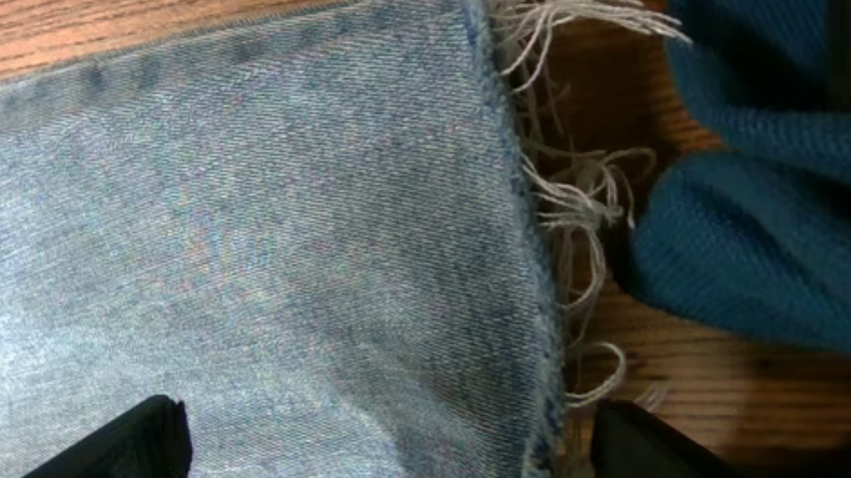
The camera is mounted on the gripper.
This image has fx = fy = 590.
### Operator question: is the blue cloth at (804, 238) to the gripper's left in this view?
No

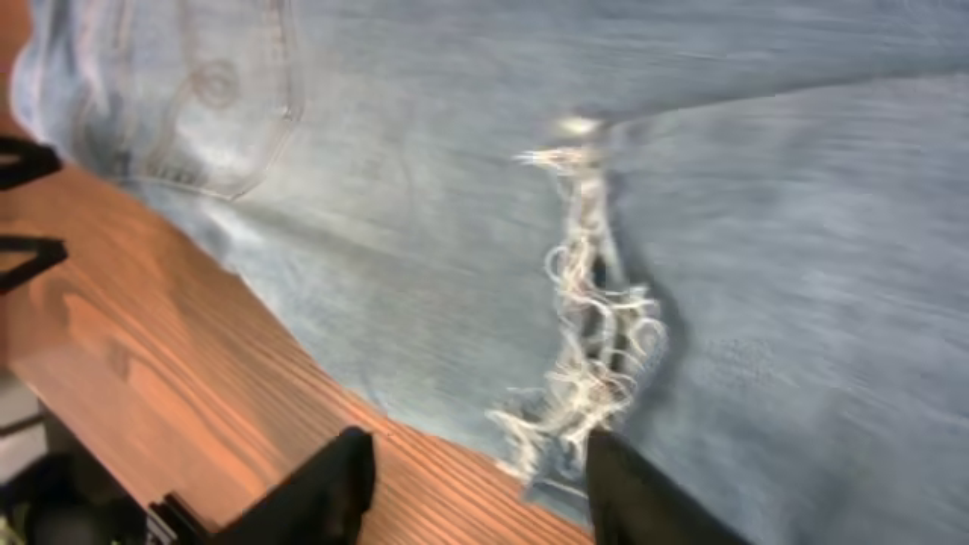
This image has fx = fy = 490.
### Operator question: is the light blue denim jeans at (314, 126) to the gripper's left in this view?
Yes

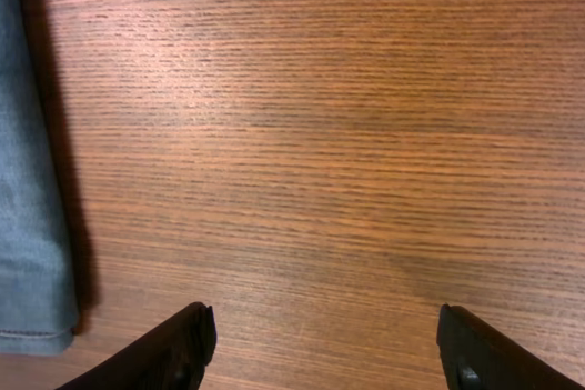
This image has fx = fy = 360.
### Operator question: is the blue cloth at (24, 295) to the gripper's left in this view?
Yes

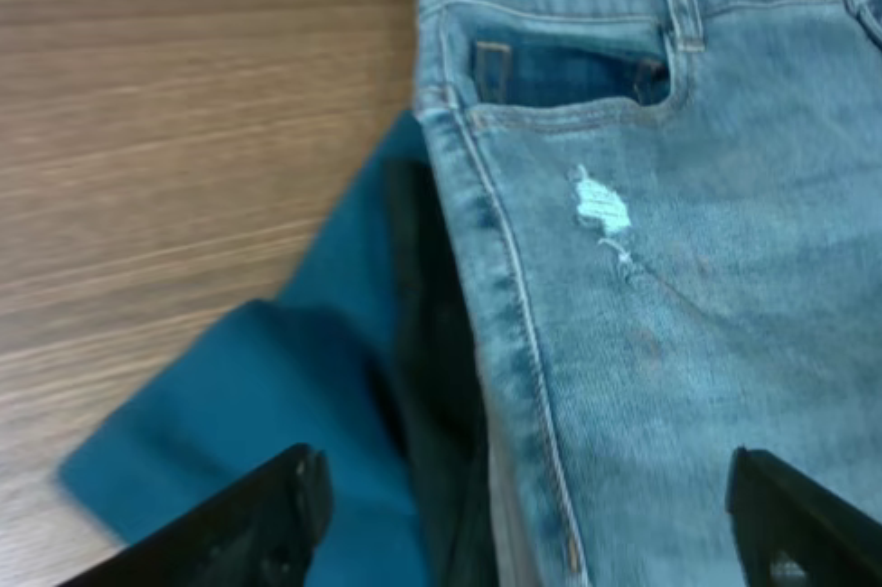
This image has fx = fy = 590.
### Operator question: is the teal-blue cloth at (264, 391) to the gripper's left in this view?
Yes

